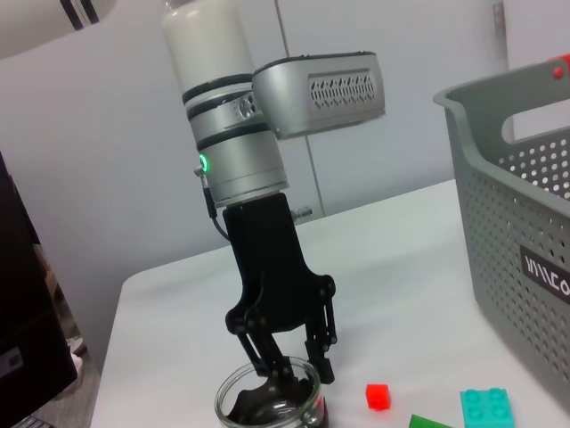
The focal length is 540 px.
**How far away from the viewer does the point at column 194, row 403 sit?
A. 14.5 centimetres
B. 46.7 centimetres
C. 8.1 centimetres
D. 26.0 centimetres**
B

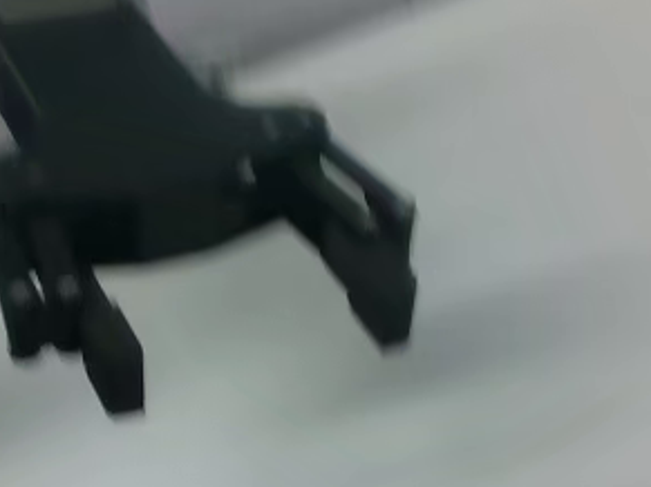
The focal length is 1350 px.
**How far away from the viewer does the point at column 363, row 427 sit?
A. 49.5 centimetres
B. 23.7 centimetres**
A

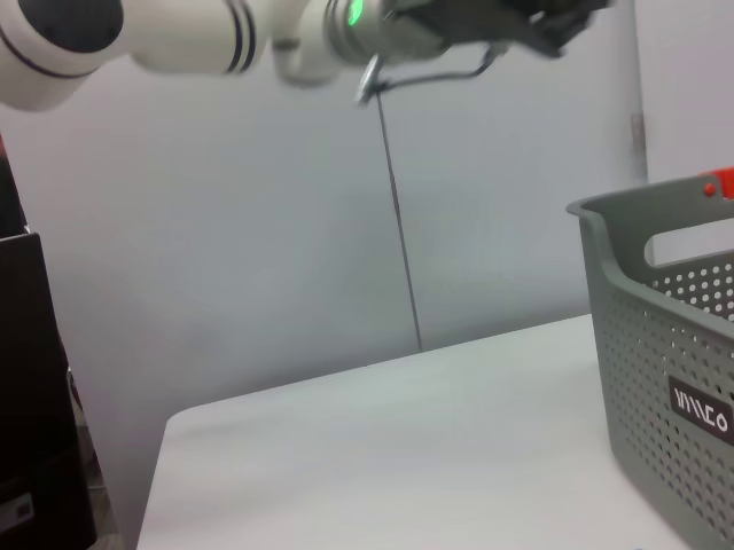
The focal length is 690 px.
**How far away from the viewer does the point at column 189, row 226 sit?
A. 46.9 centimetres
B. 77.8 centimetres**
B

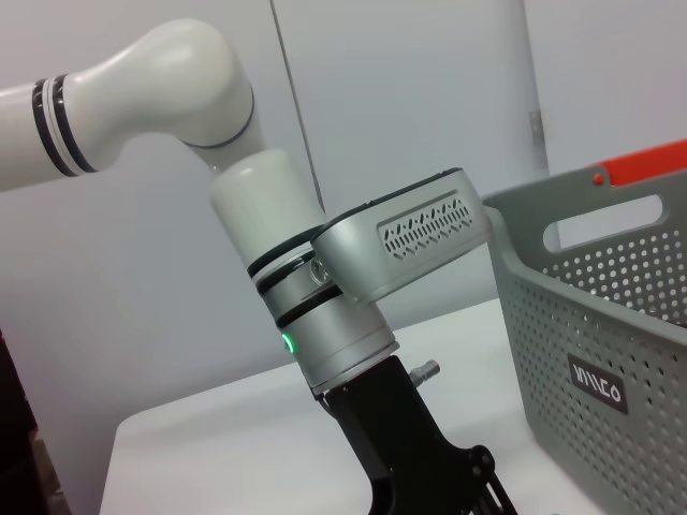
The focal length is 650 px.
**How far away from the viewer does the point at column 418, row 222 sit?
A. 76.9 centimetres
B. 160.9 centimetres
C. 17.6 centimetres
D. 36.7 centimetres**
D

